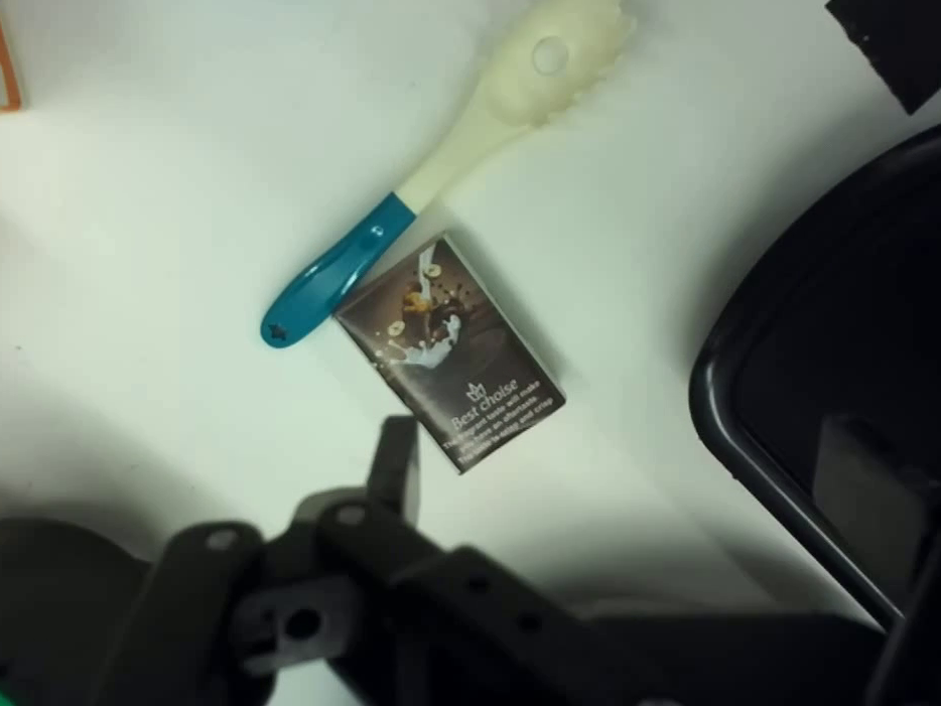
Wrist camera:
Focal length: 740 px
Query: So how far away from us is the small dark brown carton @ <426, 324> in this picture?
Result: I'd say 25.2 centimeters.
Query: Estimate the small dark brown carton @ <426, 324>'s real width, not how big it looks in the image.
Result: Around 4.6 centimeters across.
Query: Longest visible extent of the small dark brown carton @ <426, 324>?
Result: around 7.4 centimeters
